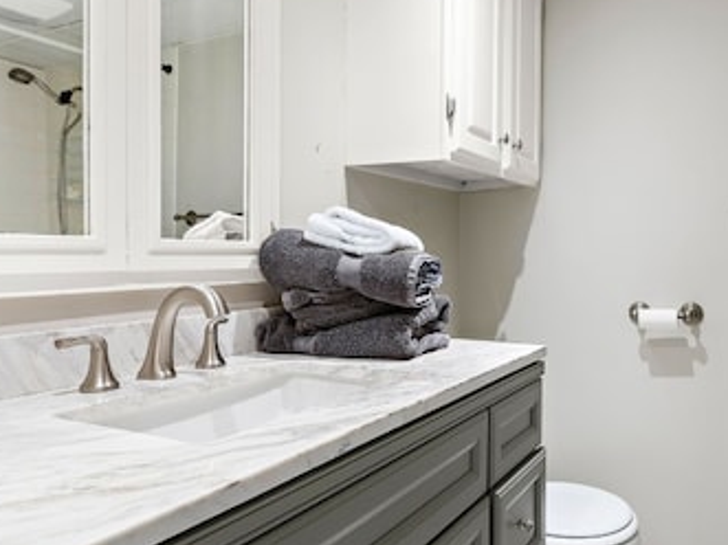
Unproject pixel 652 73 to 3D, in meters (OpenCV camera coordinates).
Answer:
(0.93, -0.65, 1.85)

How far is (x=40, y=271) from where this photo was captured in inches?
43.6

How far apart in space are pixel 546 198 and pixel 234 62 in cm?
114

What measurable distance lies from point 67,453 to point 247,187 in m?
0.79

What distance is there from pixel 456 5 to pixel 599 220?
2.81 feet

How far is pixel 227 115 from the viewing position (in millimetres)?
1399

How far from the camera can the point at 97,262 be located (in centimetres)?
117

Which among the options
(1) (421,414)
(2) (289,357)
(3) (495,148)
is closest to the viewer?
(1) (421,414)

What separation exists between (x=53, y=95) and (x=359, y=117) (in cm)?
74

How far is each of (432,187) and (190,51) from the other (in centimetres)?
96

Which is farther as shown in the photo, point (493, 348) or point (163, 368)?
point (493, 348)

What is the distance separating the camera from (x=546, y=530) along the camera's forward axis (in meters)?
1.57

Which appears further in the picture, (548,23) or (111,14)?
(548,23)

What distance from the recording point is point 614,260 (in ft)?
6.31

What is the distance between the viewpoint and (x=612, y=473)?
194 centimetres

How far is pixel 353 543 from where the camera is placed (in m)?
0.80

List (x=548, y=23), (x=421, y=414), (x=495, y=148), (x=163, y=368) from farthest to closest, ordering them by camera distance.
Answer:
(x=548, y=23) > (x=495, y=148) > (x=163, y=368) > (x=421, y=414)

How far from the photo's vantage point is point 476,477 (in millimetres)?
1079

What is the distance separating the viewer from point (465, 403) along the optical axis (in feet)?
3.45

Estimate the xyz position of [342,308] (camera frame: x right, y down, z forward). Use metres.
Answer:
(-0.04, 0.08, 1.36)

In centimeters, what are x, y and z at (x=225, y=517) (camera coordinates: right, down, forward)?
(-13, 24, 64)

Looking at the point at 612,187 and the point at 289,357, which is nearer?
the point at 289,357

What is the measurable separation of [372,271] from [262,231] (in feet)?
1.07
